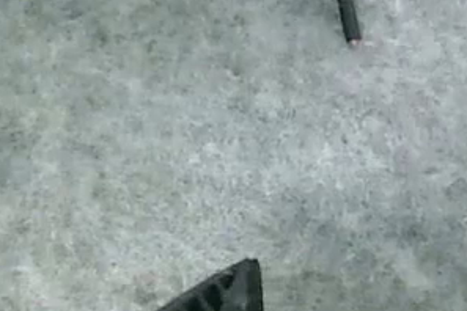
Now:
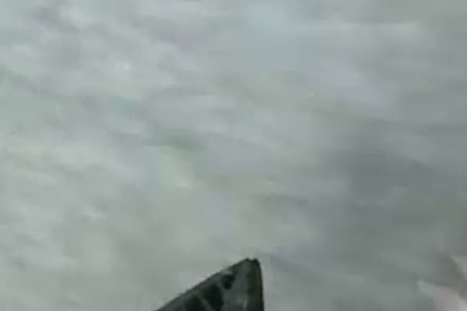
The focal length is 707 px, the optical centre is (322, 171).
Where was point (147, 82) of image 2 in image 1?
[343, 154]
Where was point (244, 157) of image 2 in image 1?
out of view
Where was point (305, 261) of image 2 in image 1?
out of view
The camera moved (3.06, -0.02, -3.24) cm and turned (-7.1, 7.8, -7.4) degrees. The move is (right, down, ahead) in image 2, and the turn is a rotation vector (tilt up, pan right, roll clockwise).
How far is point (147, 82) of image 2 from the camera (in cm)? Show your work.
Same point in image 1: (343, 154)
Lens distortion: small
With the camera's turn undone = (343, 154) rotated by (7.1, -7.8, 7.4) degrees = (254, 62)
Disparity in x = 254 − 147 = 107 px
Pixels from centre = 254 − 322 = -68 px
Depth = (focal length × move right − pixels from centre × move ahead) / disparity = (707 × 3.06 − (-68) × (-3.24)) / 107 = (2163.42 − 220.32) / 107 = 1943.1 / 107 = 18.2 cm
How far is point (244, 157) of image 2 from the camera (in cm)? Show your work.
Same point in image 1: out of view, so can't triangulate
Depth by eye ≈ 18.9 cm
